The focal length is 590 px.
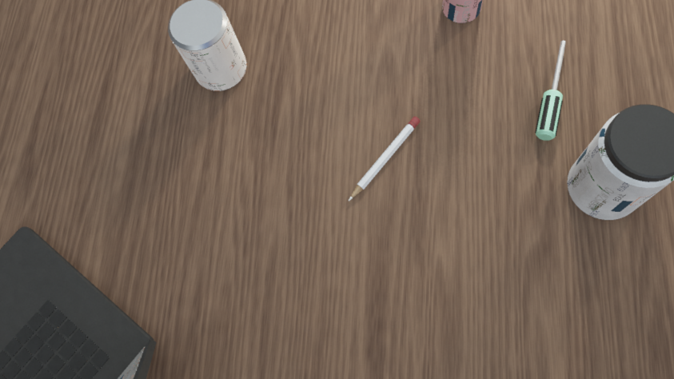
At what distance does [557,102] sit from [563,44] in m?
0.091

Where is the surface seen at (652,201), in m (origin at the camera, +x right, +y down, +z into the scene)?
(0.381, 0.014, 0.713)

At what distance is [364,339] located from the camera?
2.271ft

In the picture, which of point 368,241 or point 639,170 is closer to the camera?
point 639,170

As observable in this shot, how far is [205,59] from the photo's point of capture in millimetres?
737

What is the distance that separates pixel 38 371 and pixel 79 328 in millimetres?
65

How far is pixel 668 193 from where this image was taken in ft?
2.343

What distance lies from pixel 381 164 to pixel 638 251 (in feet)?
1.051

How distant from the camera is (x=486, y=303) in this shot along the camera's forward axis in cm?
69.2

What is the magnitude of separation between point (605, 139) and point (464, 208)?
189mm

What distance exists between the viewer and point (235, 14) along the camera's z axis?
33.69 inches

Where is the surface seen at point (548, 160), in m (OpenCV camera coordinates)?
(0.265, -0.036, 0.742)

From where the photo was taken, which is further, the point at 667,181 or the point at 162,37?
the point at 162,37

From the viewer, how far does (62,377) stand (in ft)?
2.289

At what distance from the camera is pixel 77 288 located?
2.402 ft

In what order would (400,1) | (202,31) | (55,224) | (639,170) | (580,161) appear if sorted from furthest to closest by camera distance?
1. (400,1)
2. (55,224)
3. (202,31)
4. (580,161)
5. (639,170)

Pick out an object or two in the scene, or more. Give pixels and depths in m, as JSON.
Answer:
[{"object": "screwdriver", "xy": [551, 105], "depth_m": 0.740}, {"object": "jar", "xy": [629, 161], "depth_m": 0.584}, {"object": "can", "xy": [208, 44], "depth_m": 0.716}, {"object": "pencil", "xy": [385, 156], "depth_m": 0.753}]

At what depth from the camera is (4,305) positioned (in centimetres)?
73.4
